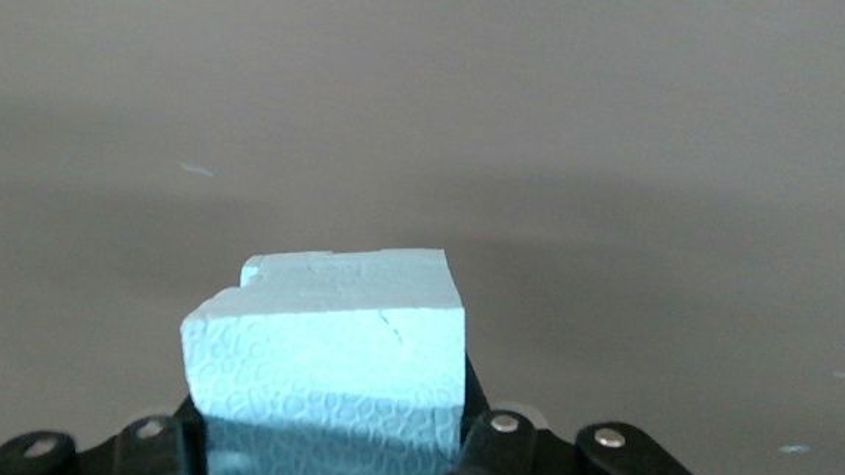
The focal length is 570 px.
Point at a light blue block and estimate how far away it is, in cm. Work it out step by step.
Position in the image: (326, 363)
Endpoints: (192, 395), (463, 386)
Size in pixels = √((463 - 192)² + (395 - 386)²) = 271 px
True size ≈ 5.9 cm
Distance = focal length · true size / size in pixels = 570 · 5.9 / 271 = 12.4 cm
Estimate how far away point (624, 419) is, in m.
0.37
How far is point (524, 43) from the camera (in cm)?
31.4
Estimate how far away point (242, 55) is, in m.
0.32
